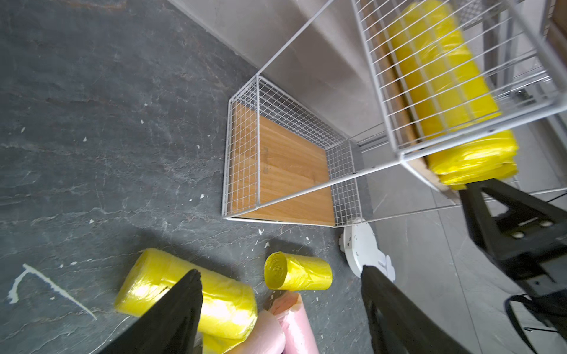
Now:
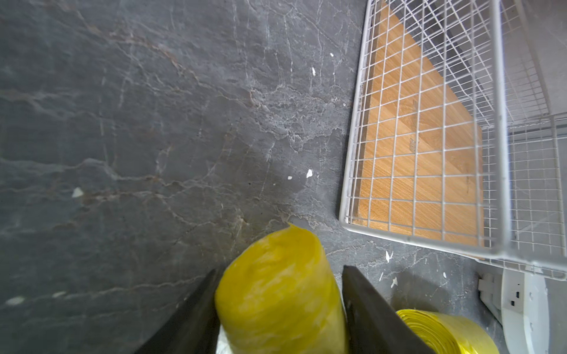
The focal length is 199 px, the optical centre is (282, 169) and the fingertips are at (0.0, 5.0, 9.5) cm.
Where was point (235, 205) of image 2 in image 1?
[162, 217]
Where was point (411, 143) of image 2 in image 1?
[257, 168]
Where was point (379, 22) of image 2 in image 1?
[236, 113]
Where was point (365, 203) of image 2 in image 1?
[234, 204]
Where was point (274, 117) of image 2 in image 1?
[178, 173]
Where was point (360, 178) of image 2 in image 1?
[230, 193]
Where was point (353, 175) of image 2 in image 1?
[227, 192]
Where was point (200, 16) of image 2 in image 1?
[134, 139]
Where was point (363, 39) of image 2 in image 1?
[227, 122]
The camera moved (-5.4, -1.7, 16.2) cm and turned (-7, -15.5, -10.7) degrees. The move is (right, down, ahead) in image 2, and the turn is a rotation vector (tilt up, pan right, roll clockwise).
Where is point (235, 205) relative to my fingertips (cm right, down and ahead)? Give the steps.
Match in image 1: (162, 217)
Lens distortion: small, but non-square pixels can throw off triangulation
Depth: about 10.4 cm
Right of the camera = (x - centre x) * depth / focal length = (235 - 282) * 10.4 / 199 = -2.5 cm
Down from the camera = (y - centre y) * depth / focal length = (205 - 169) * 10.4 / 199 = 1.9 cm
From the fingertips = (right, down, depth) - fingertips = (-2.5, 1.9, 10.4) - (0.0, 5.0, 9.5) = (-2.5, -3.1, 0.9) cm
Would closing now pinch that exact spot? no
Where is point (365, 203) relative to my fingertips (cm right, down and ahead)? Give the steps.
Match in image 1: (234, 204)
Lens distortion: small
Corrected for the turn = (234, 204) rotated by (7, 15.5, 10.7) degrees = (286, 174)
Disparity in x = 286 - 365 = -79 px
Pixels from centre = 286 - 282 = 4 px
Depth = (focal length * move right - pixels from centre * move ahead) / disparity = (199 * (-5.4) - 4 * 16.2) / (-79) = (-1074.6 - 64.8) / (-79) = -1139.4 / (-79) = 14.4 cm
Right of the camera: about 5.9 cm
Down from the camera: about 2.3 cm
From the fingertips = (right, down, depth) - fingertips = (5.9, 2.3, 14.4) - (0.0, 5.0, 9.5) = (5.9, -2.7, 4.9) cm
Would closing now pinch that exact spot? no
